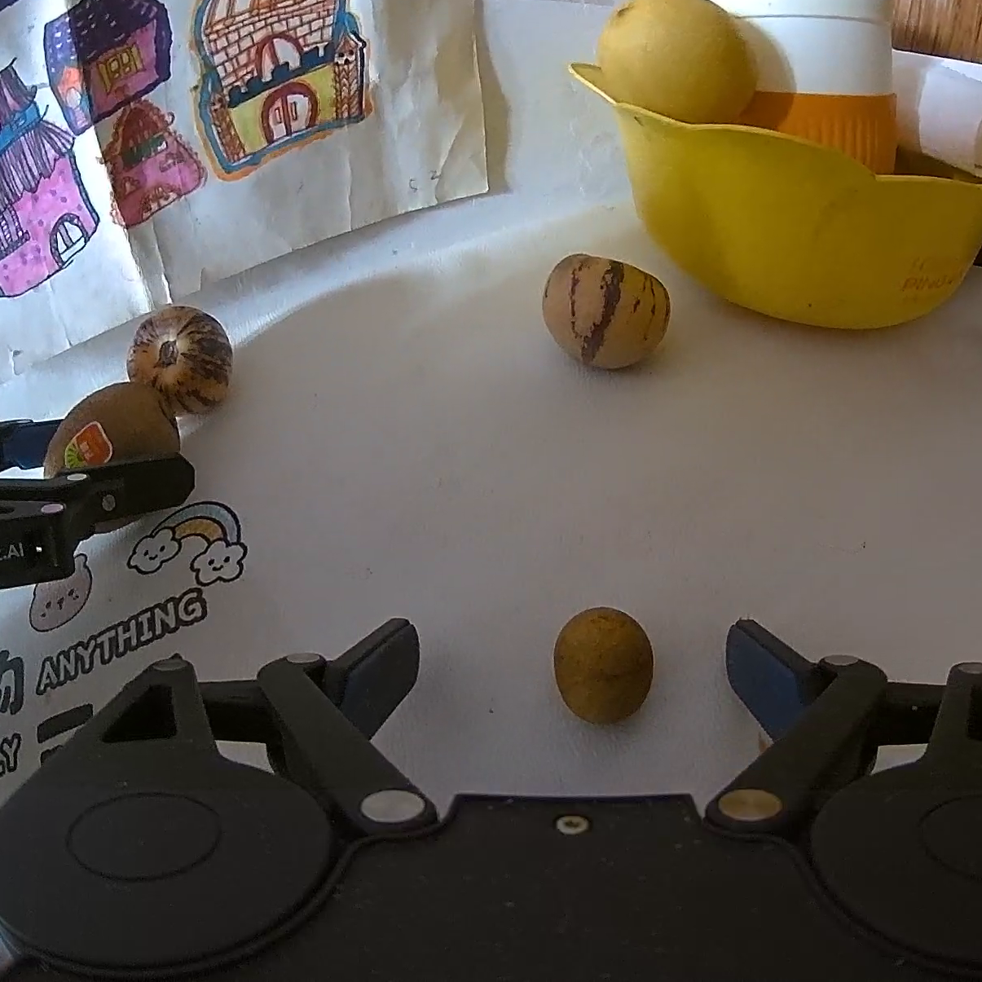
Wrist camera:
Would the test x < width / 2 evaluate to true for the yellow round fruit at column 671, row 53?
No
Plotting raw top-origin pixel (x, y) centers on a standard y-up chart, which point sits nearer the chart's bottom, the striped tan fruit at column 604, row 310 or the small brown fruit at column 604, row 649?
The striped tan fruit
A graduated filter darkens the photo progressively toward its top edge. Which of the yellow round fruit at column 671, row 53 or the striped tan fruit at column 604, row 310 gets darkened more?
The yellow round fruit
